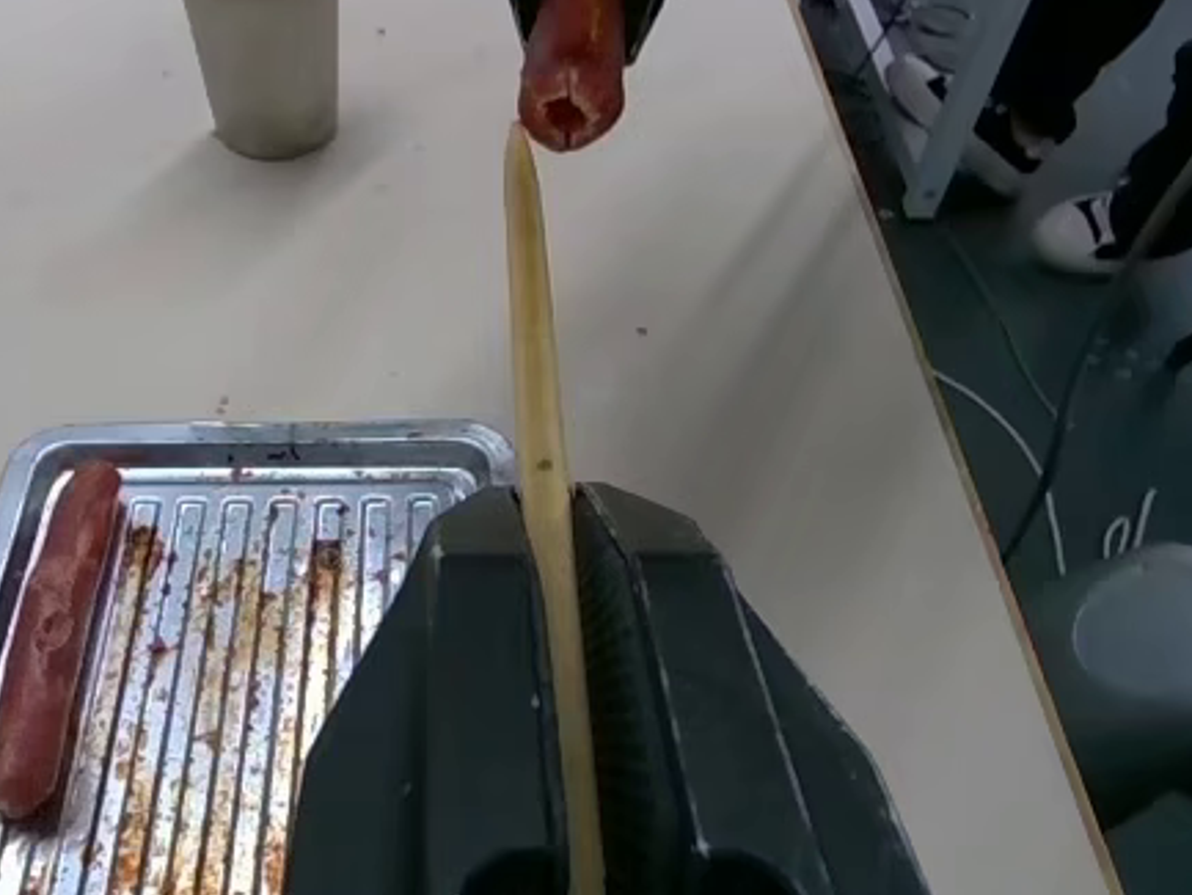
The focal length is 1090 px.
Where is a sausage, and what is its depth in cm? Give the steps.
Pixel: (45, 656)
Endpoints: (11, 631), (83, 646)
Apparent size = sqrt((83 - 11)^2 + (646 - 631)^2) = 74 px
Physical size: about 1.8 cm
Distance from the camera = focal length * physical size / apparent size = 1090 * 1.8 / 74 = 26.5 cm
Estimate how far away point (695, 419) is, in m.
0.305
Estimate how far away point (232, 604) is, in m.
0.268
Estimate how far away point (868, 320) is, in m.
0.334
